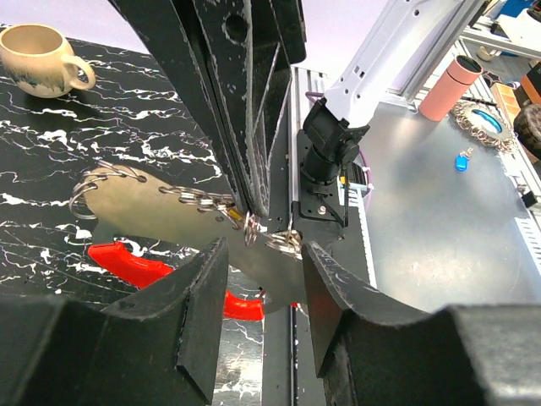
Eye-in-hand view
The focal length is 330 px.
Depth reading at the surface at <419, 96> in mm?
828 mm
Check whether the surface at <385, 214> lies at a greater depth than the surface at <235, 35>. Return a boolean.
true
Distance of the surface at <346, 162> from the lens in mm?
508 mm
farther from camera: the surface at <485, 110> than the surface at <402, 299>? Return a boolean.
true
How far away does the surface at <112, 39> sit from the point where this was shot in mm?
680 mm
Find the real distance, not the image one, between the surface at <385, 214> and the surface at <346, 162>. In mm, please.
143 mm
